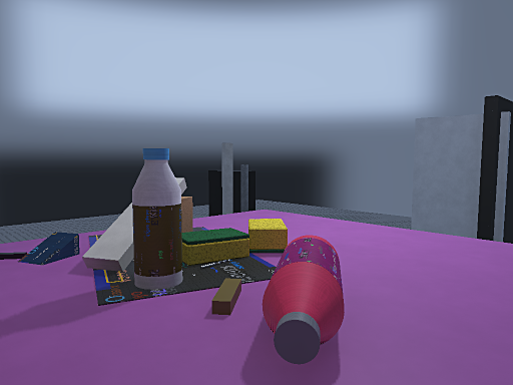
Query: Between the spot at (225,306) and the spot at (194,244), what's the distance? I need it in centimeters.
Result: 18
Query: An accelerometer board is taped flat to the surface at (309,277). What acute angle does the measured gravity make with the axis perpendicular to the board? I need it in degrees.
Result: 30
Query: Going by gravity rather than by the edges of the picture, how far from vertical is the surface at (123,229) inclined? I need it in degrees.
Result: 62
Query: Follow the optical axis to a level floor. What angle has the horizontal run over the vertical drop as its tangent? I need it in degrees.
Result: 85
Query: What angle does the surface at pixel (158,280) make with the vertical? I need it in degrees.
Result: 0
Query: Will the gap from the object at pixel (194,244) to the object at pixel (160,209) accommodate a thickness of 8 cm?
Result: No.
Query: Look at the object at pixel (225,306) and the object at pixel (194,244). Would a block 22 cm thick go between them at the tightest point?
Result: No.
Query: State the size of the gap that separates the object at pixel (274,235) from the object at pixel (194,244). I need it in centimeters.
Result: 1
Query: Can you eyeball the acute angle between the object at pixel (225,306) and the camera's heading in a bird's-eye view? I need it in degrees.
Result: 6
